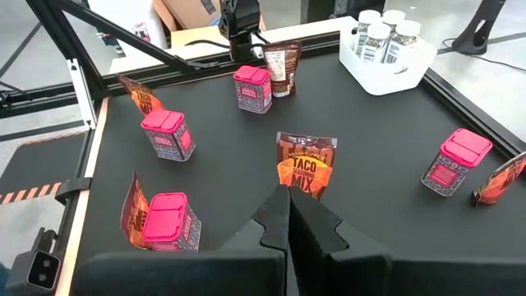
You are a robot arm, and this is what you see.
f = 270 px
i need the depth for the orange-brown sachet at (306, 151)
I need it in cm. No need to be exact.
36 cm
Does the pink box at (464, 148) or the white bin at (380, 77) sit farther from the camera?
The white bin
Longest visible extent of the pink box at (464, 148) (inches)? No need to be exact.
4 in
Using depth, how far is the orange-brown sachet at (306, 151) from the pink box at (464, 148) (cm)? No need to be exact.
22 cm
